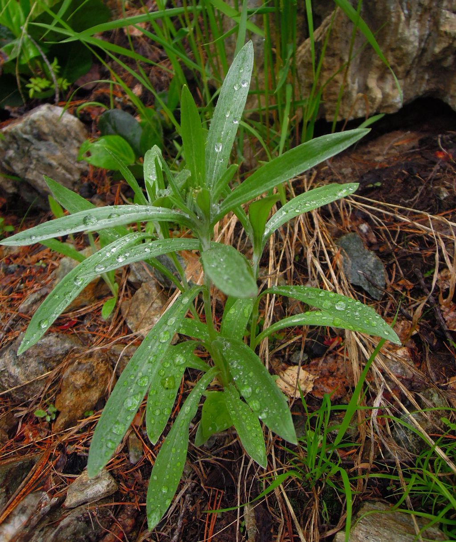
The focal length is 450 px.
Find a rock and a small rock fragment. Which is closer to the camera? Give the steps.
Rock: pixel (82, 387), depth ≈ 23.8 cm
Small rock fragment: pixel (90, 489), depth ≈ 20.7 cm
Compare the depths: 20.7 < 23.8
Answer: small rock fragment
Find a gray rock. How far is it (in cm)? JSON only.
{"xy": [362, 265], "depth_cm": 26.3}
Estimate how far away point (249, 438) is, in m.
0.180
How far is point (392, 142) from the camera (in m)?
0.328
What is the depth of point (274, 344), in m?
0.247
